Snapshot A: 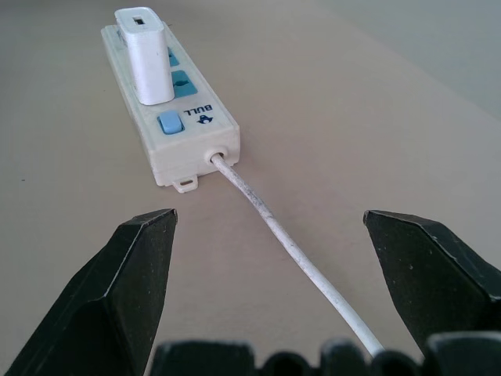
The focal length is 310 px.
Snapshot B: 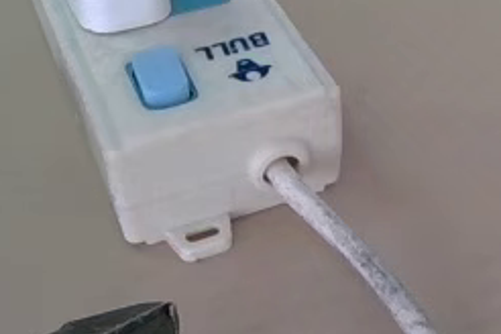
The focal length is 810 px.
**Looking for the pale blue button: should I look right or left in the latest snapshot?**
left

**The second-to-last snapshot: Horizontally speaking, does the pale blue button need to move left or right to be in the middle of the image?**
right

